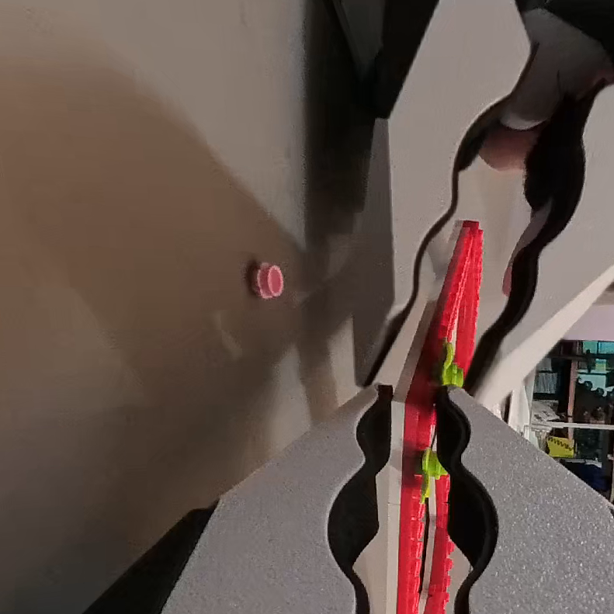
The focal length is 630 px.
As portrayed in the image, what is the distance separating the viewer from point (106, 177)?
11.0 cm

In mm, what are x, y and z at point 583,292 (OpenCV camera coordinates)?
(71, -3, 154)

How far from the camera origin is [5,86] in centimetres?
9.5

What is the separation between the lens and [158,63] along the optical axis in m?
0.12

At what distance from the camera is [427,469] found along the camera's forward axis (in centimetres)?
15.2

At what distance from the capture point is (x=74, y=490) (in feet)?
0.32

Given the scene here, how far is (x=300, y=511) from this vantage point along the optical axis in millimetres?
92

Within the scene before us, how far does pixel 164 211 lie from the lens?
12.1 centimetres

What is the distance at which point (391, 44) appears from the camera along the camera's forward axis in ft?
0.53

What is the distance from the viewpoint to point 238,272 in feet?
0.47
